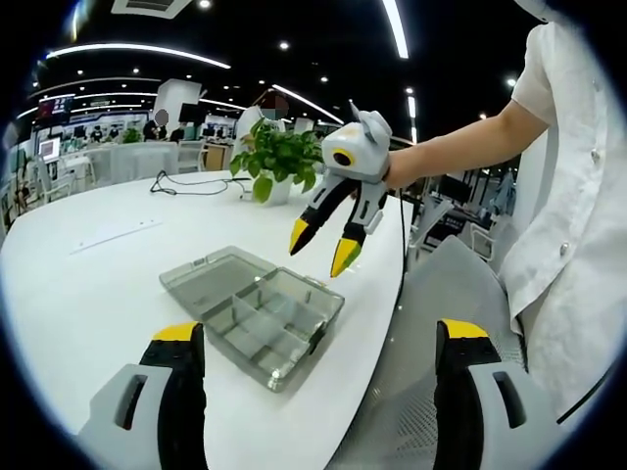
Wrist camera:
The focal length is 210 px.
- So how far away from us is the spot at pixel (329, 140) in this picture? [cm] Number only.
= 22
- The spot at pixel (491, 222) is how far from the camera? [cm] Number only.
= 204
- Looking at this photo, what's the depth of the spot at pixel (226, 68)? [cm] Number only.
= 325
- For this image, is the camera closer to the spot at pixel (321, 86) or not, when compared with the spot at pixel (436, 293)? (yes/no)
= No
